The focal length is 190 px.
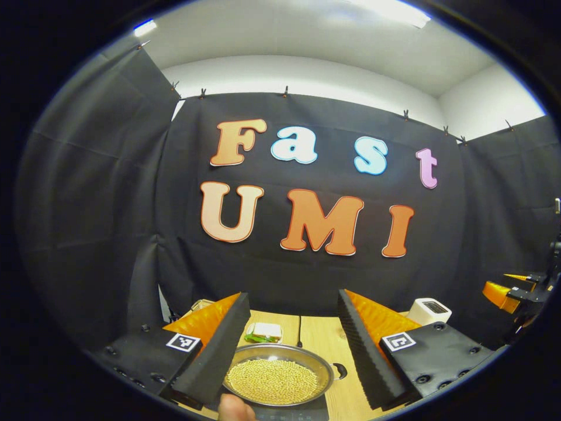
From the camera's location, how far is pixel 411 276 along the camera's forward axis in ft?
2.397

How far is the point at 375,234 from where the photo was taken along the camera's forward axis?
77.5 cm

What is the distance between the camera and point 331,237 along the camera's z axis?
788 mm

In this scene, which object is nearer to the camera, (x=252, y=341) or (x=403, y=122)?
(x=252, y=341)

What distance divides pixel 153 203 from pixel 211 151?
0.456 m

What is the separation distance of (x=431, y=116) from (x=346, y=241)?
1306 mm

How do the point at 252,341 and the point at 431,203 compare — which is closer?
the point at 252,341

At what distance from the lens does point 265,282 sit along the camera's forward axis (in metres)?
0.793

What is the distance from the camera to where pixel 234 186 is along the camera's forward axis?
0.839m

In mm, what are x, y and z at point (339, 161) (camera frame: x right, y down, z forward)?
(273, -264, 818)

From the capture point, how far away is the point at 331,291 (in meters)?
0.768

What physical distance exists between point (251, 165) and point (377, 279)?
86.1 cm

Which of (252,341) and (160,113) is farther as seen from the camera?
(160,113)

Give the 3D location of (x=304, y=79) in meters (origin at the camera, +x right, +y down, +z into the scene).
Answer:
(0.142, -0.982, 0.935)

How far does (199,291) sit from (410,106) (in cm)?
190.0

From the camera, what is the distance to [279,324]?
2.115 feet

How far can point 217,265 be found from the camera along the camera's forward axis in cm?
81.5
